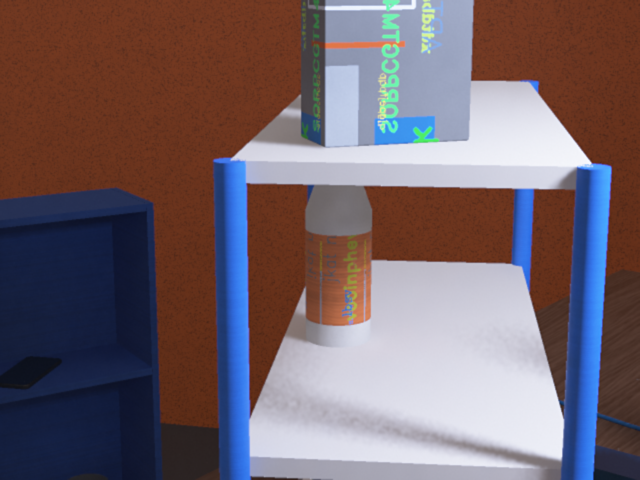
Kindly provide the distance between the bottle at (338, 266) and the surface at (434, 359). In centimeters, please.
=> They're about 8.6 cm apart.
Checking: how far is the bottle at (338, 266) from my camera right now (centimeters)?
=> It's 75.9 cm away.
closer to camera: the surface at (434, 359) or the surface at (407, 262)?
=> the surface at (434, 359)
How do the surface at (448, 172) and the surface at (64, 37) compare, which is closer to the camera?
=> The surface at (448, 172) is in front.
